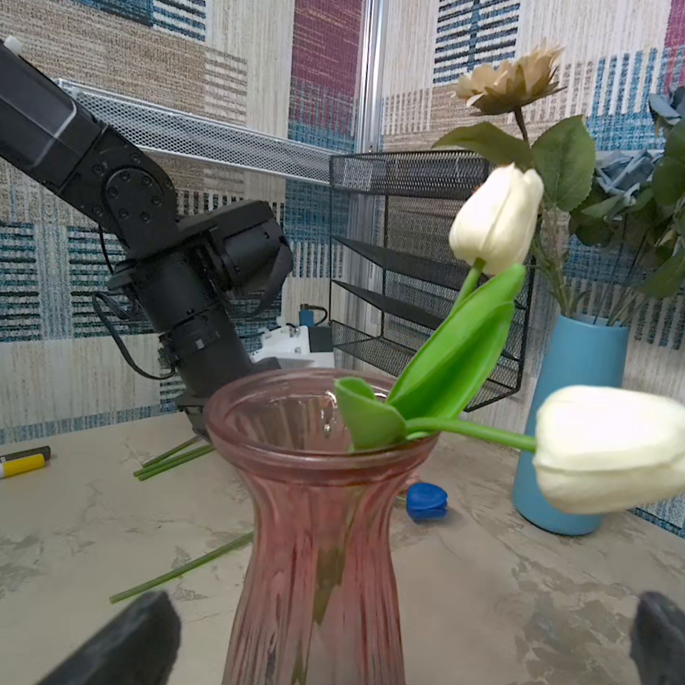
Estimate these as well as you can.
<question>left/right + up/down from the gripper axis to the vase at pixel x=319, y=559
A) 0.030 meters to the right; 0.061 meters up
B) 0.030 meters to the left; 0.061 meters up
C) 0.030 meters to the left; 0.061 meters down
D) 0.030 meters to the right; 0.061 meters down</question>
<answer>C</answer>
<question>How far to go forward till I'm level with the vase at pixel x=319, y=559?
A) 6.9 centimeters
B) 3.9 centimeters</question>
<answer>A</answer>
